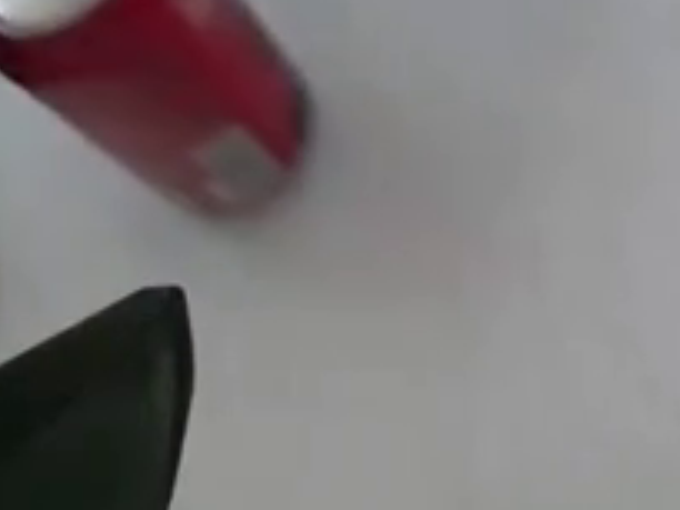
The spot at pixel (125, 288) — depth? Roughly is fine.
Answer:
16 inches.
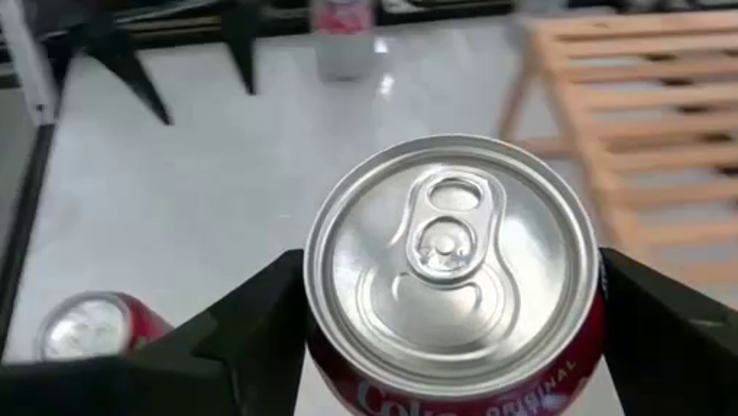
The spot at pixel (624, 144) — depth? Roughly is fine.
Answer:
13 inches.
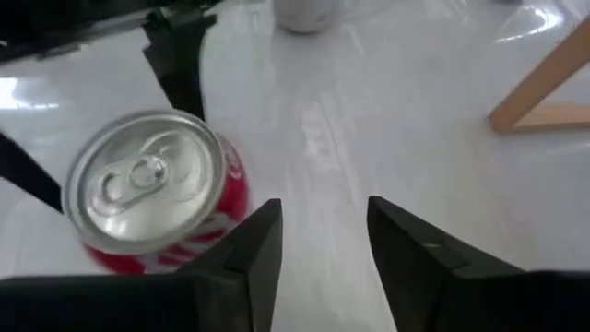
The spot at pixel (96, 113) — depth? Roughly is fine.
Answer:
11 inches.
